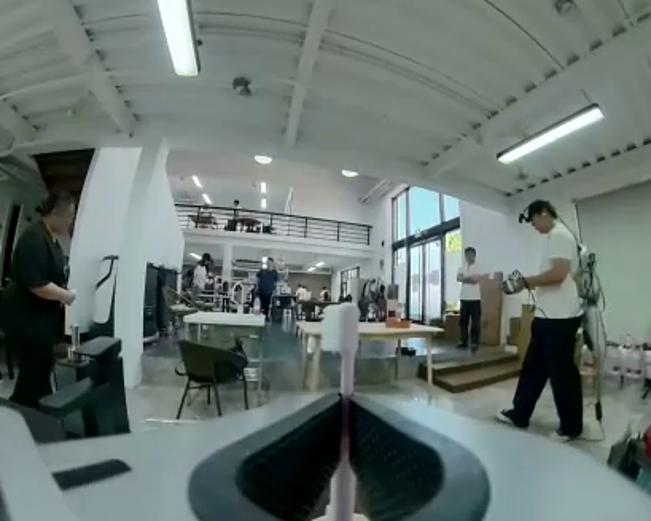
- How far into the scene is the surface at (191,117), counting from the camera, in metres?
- Looks like 2.24 m.
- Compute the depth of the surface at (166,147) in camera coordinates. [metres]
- About 2.30 m from the camera.
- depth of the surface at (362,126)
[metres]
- Somewhere near 2.39 m.
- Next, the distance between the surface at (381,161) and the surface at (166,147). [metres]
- 2.50 m
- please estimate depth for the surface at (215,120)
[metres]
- Around 2.32 m.
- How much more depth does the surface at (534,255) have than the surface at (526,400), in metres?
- 1.65 m, approximately.
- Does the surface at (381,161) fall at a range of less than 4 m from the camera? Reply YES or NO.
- YES
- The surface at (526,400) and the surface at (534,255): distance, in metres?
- approx 2.62 m
